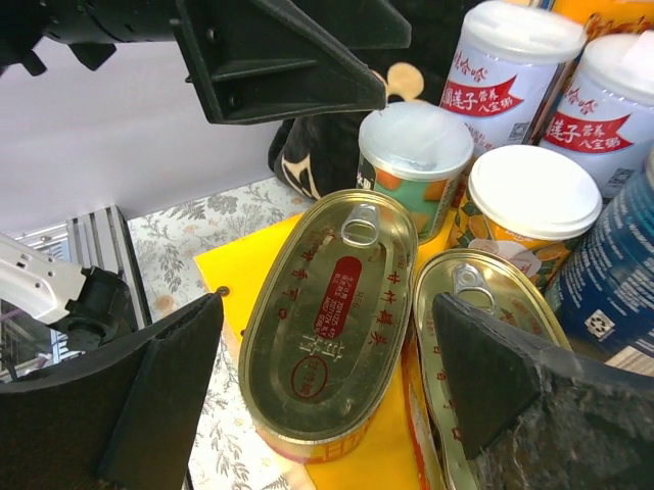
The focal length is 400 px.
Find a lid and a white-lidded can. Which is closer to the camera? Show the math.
Lid: pixel (414, 140), depth ≈ 23.1 cm
White-lidded can: pixel (514, 53), depth ≈ 20.8 cm
Depths: 20.8 < 23.1
Closer to the camera: white-lidded can
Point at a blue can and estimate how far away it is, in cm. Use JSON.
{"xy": [600, 295], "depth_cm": 18.5}
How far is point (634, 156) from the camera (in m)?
0.203
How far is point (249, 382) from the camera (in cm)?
16.6
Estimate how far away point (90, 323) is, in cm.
46.5
